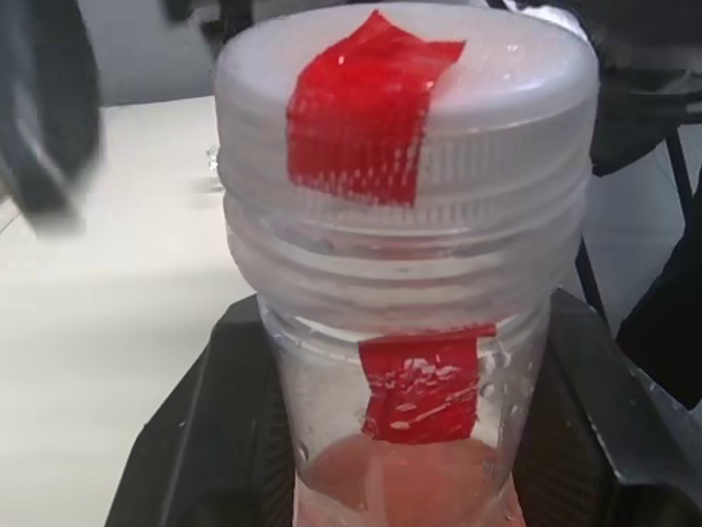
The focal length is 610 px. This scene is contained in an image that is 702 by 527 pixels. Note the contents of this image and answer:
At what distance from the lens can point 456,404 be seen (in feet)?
0.207

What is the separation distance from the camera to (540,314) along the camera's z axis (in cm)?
6.4

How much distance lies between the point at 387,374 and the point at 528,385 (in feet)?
0.052

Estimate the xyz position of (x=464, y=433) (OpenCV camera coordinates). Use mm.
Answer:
(12, 18, 66)

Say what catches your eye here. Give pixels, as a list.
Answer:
- cap [407, 81]

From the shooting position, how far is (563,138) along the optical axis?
0.180 feet

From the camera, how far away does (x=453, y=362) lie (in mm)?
61

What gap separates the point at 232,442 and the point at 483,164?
0.034 metres

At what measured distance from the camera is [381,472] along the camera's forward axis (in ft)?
0.229

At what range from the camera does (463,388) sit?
0.205 ft

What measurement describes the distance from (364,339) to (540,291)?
0.018m

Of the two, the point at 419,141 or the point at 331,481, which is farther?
the point at 331,481

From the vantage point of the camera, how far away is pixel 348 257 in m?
0.057

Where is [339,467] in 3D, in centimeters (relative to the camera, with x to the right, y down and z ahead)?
(-0.1, 2.4, 7.1)

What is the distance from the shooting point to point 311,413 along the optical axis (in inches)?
2.66

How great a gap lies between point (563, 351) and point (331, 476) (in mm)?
30
